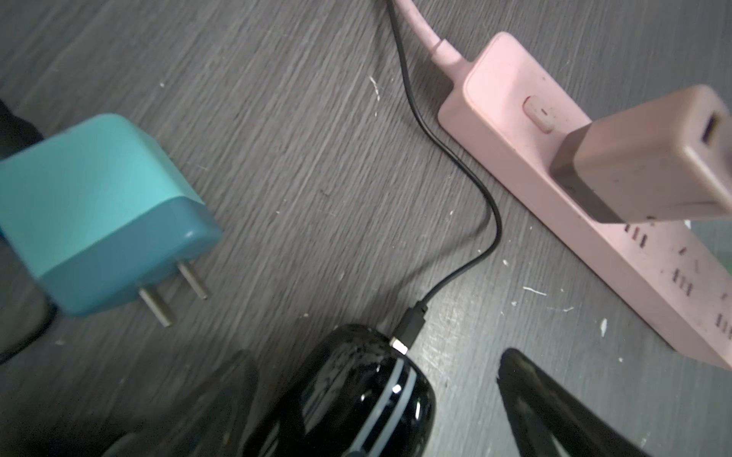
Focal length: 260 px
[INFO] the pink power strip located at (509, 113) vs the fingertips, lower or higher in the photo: higher
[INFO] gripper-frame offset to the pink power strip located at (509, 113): right: 0.064m, up: 0.076m, forward: 0.066m
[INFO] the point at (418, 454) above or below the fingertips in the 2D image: below
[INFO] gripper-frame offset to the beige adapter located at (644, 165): right: 0.097m, up: 0.063m, forward: 0.027m
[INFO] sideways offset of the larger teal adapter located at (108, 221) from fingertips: left: 0.075m
